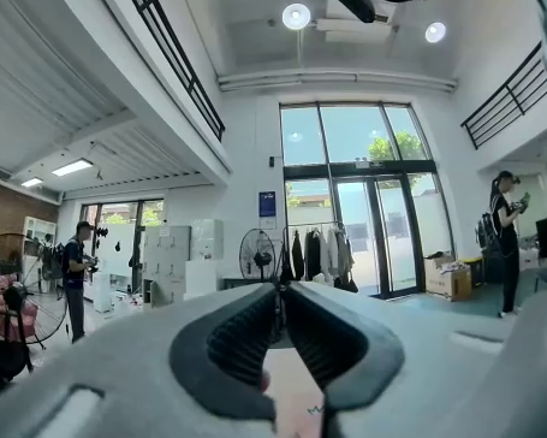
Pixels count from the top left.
Tell me how far it is between the spot at (360, 104) and the spot at (317, 125). In metres, please. Number only.
1.34
Tell me how far it is between the spot at (439, 201) and the spot at (403, 247). In metres, please. Number only.
1.44
Tell me how far it is between the spot at (397, 228) and the spot at (283, 187). In metres, please. Number only.
2.42
Check which of the spot at (360, 104) and the spot at (403, 247) is farther from the camera.
spot at (360, 104)
What's the distance to the spot at (283, 187) from the camera position, in metres? Number only.
3.25
What depth does the camera see the spot at (439, 201) at, in metres? Number only.
3.12
Assess if the spot at (317, 125) is at a larger distance from the camera than the spot at (397, 228). Yes or no?
yes
Give me the range from the camera to the spot at (304, 89). In metres, please. Number only.
3.51
